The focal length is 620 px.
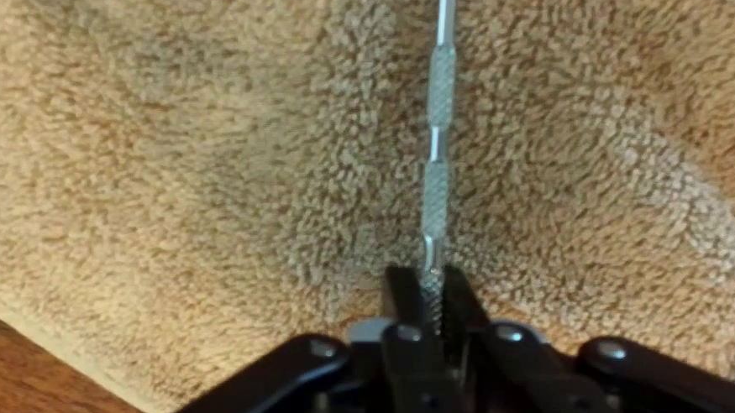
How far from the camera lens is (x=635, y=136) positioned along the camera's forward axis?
16.3 centimetres

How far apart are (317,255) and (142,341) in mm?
55

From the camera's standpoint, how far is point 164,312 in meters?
0.16

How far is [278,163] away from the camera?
15.6 centimetres

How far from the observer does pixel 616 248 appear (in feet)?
0.56

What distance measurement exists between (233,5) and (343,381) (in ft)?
0.29

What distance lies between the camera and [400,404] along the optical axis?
9.6 centimetres

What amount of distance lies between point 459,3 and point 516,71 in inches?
0.85

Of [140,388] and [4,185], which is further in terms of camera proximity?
[140,388]

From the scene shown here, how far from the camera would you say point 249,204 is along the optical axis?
15.7cm

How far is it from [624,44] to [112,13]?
12.2cm

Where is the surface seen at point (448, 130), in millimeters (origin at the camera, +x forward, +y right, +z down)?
(160, 20, -19)

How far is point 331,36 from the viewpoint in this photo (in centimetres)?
15.0

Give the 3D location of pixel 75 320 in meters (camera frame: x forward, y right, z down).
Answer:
(0.160, -0.080, 0.031)

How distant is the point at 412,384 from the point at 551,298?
8.3 cm

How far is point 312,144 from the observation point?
0.510 ft

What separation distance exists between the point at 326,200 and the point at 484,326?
52mm

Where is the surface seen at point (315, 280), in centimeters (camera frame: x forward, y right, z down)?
(16.5, -1.4, 2.0)

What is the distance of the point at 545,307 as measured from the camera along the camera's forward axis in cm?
17.3
